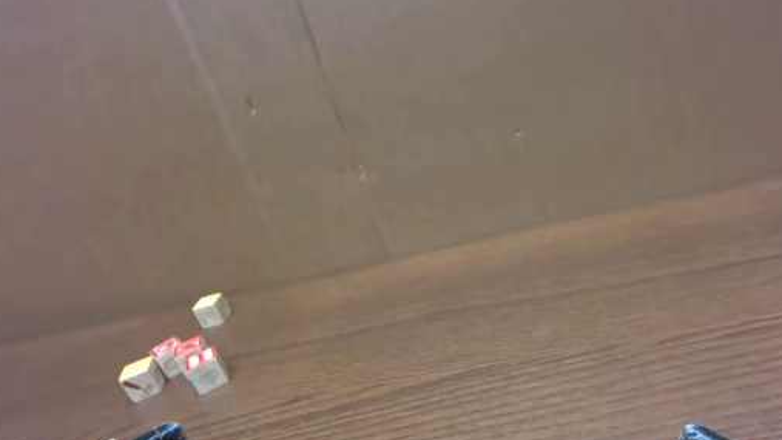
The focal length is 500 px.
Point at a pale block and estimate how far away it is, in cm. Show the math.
Position in the image: (141, 379)
Edge pixels: (133, 363), (150, 396)
Span in pixels = √((150 - 133)² + (396 - 363)²) = 37 px
Actual span ≈ 3.8 cm
Distance = focal length · actual span / span in pixels = 500 · 3.8 / 37 = 51.4 cm
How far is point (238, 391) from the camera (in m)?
0.478
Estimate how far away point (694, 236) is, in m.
0.491
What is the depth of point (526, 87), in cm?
54.3
